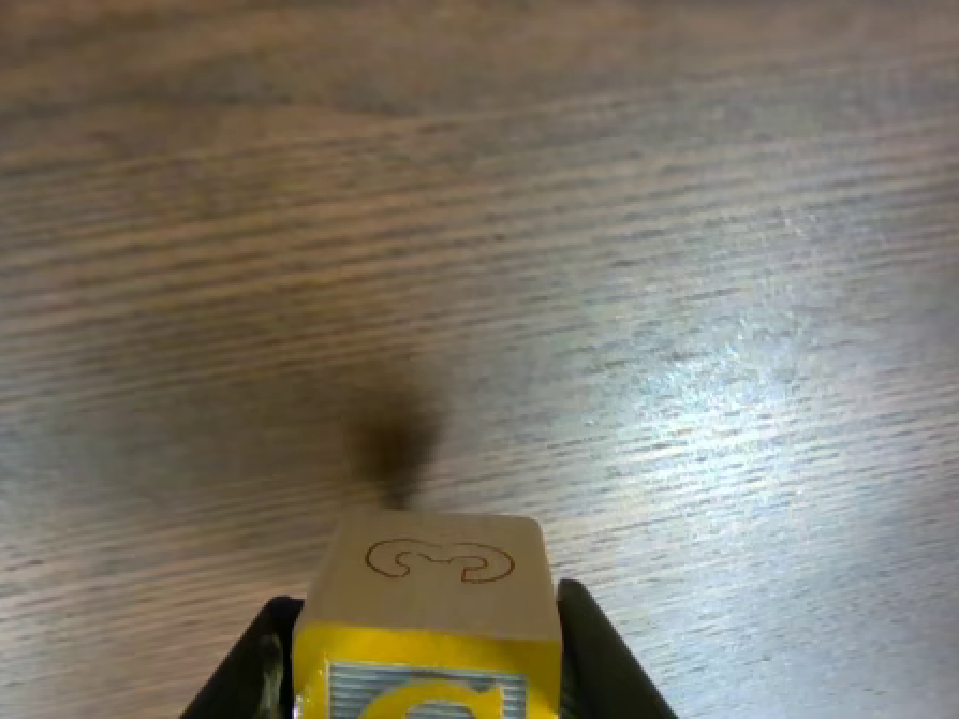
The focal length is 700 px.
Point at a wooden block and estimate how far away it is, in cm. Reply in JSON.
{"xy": [425, 657], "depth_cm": 7.1}
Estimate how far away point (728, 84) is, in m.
0.091
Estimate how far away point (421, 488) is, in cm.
11.4
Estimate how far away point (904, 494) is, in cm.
13.8
